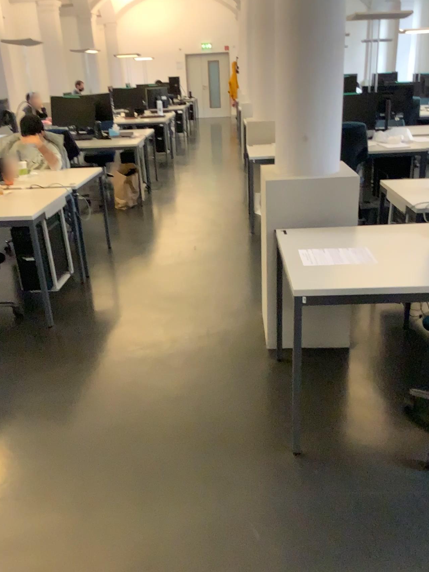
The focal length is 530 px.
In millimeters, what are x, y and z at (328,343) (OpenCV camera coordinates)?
(622, 315, 2920)

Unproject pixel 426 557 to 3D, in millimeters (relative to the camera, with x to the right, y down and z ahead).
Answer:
(679, 869, 1709)

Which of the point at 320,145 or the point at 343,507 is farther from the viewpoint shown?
the point at 320,145

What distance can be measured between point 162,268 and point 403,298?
2747 mm

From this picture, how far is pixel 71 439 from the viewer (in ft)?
7.72

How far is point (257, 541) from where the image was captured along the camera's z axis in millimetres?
1786

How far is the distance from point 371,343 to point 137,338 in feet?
4.54

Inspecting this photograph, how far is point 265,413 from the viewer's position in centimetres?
248

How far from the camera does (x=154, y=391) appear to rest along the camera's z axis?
8.84 ft

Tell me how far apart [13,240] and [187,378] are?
1484 mm

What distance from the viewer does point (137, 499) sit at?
78.6 inches

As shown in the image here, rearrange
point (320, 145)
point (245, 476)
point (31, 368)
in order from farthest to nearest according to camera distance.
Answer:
point (31, 368) → point (320, 145) → point (245, 476)

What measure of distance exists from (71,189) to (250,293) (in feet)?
4.86

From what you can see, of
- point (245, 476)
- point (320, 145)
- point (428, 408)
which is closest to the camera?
point (245, 476)

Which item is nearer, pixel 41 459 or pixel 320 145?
pixel 41 459

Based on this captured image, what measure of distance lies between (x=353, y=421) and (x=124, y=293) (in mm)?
2097

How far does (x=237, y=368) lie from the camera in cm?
287

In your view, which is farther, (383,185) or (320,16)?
(383,185)

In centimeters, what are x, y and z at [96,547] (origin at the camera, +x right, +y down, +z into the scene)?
(-40, 88, 180)

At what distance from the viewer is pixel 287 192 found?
271 centimetres

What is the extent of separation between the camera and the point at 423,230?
2510 mm

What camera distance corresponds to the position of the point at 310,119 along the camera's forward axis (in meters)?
2.61

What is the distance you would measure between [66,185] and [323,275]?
2409mm
